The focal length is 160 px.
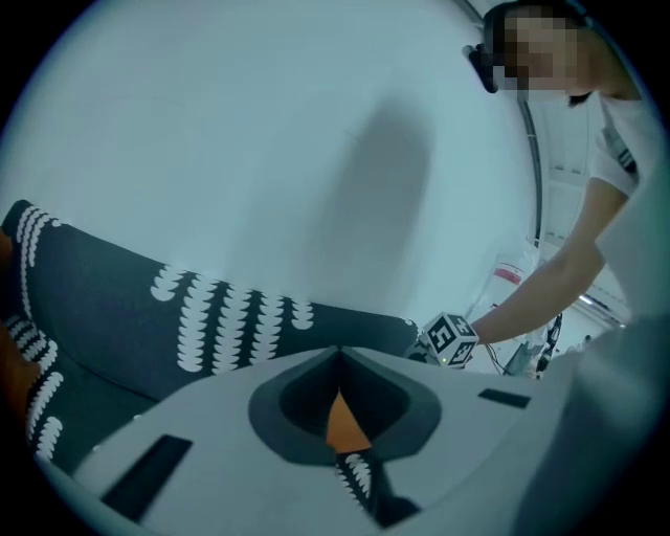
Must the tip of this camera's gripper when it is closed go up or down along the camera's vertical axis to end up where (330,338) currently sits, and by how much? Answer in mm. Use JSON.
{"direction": "down", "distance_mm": 104}

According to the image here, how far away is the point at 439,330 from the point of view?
0.256 m

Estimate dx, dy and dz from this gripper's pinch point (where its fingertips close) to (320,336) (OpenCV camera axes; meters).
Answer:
(-0.041, 0.093, 0.217)

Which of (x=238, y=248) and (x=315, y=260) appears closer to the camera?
(x=238, y=248)

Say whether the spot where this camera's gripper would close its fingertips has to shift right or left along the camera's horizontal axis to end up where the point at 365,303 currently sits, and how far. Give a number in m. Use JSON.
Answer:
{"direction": "right", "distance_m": 0.076}

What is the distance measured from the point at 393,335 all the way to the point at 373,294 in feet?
0.498

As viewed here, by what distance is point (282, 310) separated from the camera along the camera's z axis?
0.981ft

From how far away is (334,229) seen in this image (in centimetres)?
32.7

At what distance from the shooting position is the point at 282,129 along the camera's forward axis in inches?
8.65

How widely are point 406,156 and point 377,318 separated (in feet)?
1.453

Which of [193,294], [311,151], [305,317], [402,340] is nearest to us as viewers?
[193,294]

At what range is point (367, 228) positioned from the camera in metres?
0.355

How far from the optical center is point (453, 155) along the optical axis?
0.365 meters

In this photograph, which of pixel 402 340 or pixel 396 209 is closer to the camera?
pixel 396 209

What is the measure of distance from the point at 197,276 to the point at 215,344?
12.8cm

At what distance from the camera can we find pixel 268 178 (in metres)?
0.247

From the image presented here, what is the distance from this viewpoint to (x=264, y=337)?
0.268m

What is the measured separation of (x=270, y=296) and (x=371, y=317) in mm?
279

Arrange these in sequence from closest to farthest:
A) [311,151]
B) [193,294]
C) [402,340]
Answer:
[193,294], [311,151], [402,340]

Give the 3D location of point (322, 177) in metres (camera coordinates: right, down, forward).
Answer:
(-0.025, -0.178, 0.280)

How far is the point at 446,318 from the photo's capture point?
0.251 metres

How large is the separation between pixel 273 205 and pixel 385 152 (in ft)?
0.891

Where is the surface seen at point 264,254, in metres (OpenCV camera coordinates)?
(-0.140, -0.028, 0.292)

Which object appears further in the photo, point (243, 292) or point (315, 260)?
point (315, 260)

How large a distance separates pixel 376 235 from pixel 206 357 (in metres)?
0.437

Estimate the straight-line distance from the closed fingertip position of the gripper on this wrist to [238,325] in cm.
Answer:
23.2

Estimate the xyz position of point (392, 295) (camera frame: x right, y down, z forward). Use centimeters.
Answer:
(17.2, 8.1, 46.6)
